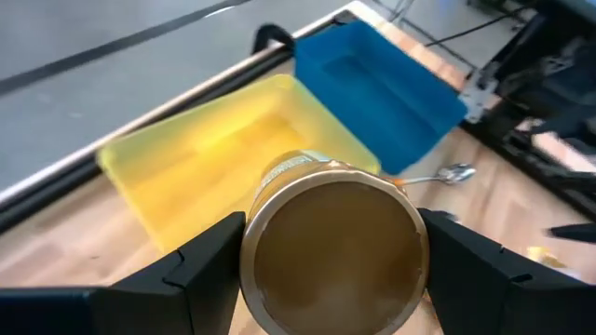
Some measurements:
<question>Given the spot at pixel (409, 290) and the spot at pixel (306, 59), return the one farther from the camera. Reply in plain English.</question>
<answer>The spot at pixel (306, 59) lies farther out.</answer>
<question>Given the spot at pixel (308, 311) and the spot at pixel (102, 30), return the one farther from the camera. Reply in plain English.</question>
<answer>The spot at pixel (102, 30) lies farther out.</answer>
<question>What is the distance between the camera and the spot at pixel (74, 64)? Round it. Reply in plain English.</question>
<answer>Looks like 1.5 m.</answer>
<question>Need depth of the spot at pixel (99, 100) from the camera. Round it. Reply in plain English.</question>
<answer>About 1.4 m.</answer>
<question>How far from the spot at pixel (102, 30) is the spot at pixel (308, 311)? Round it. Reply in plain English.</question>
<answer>~2.1 m</answer>
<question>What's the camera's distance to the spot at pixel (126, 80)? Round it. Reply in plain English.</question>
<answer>The depth is 1.5 m.</answer>
